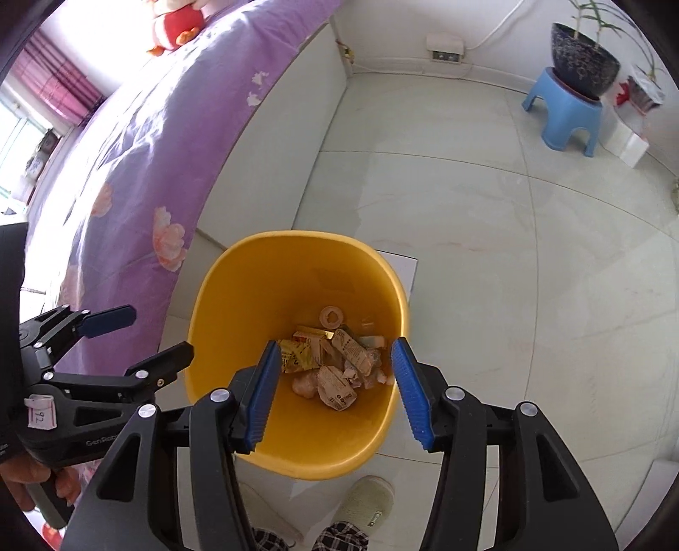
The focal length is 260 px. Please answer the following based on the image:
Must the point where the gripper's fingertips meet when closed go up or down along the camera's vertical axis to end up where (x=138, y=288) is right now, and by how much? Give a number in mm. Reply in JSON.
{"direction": "up", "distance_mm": 25}

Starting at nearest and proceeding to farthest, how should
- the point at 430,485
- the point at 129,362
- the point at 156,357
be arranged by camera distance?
the point at 156,357 < the point at 129,362 < the point at 430,485

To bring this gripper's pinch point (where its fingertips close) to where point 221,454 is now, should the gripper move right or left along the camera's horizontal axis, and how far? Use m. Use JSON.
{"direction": "left", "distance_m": 0.033}

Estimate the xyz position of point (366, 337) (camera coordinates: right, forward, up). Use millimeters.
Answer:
(41, 378, -86)

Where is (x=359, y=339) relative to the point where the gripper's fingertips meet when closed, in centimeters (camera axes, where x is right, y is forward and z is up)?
(3.0, 25.1, -5.3)

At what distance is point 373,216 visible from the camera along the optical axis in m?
0.652

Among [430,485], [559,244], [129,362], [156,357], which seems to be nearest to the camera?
[156,357]

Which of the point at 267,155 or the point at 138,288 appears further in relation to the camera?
the point at 267,155

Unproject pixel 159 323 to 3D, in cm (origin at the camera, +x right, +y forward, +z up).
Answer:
(-22.3, 26.6, -5.5)

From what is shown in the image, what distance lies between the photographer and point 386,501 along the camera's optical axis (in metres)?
0.406

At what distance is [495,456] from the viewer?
407mm

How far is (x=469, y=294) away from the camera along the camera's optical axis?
53.8 centimetres

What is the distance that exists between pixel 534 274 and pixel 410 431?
46.8 centimetres

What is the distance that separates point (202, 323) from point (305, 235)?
144mm

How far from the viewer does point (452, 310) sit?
53.8 cm

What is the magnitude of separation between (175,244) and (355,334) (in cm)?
28.4

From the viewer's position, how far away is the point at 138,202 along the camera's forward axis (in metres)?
0.227

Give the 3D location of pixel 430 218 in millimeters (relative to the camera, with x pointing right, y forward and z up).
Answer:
(228, 614, 152)

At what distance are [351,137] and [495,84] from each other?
0.709 m

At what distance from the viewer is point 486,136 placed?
25.58 inches

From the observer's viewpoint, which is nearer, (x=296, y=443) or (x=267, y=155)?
(x=296, y=443)

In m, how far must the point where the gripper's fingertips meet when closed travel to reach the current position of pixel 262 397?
0.051

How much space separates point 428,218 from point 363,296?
0.367 meters

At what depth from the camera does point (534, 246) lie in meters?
0.525

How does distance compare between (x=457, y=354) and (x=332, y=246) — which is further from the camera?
(x=457, y=354)

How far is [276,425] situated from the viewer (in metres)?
0.264

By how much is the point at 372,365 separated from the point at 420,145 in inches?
25.86
